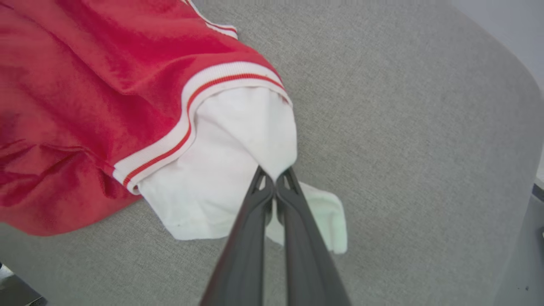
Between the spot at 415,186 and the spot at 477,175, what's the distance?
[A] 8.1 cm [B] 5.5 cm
A
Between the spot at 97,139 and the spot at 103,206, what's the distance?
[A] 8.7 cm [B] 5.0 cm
B
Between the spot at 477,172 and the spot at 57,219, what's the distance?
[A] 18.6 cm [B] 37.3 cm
B
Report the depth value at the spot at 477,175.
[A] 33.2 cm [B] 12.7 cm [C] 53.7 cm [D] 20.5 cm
D
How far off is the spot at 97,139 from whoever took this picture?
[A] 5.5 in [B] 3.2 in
A
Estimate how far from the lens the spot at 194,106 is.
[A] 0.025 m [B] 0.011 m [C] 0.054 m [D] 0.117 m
D
